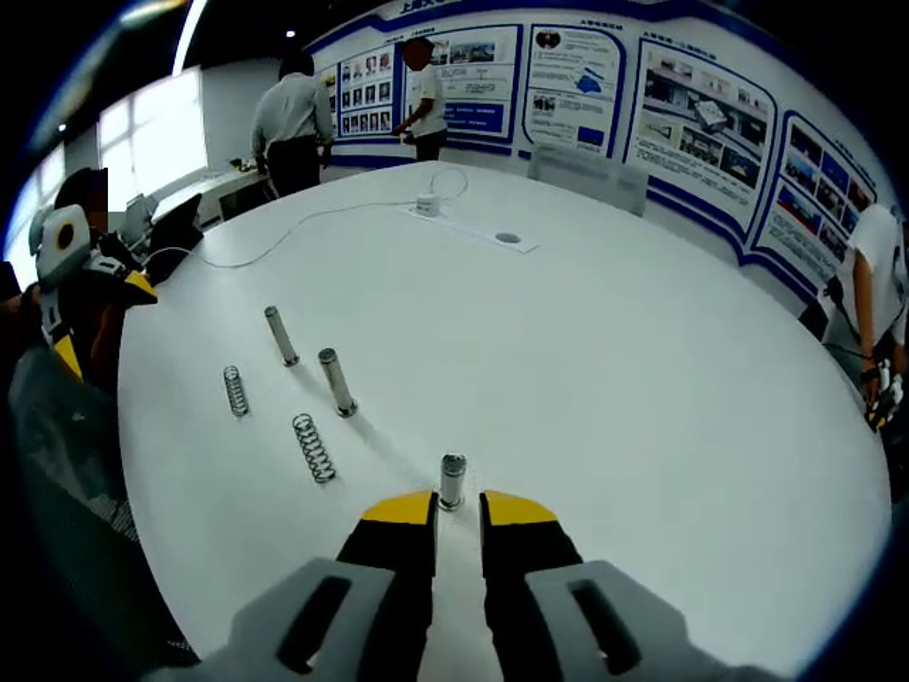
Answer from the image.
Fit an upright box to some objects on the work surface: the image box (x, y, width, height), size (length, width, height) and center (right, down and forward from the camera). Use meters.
silver metal pin: [439, 453, 28, 59], [0.011, 0.009, 0.059], [-0.002, 0.077, 0.144] m
silver metal pin: [318, 348, 40, 70], [0.013, 0.010, 0.058], [-0.077, 0.031, 0.190] m

